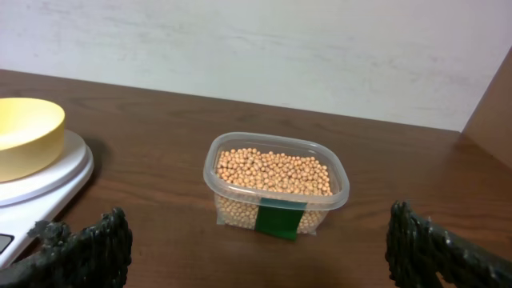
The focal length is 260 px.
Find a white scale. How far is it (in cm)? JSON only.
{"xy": [36, 195], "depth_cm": 26.6}
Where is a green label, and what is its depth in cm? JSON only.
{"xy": [278, 220], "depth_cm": 27.8}
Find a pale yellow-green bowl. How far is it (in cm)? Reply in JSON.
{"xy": [33, 117], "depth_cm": 31.3}
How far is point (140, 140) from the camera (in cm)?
43.1
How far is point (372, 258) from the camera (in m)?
0.284
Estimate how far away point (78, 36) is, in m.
0.537
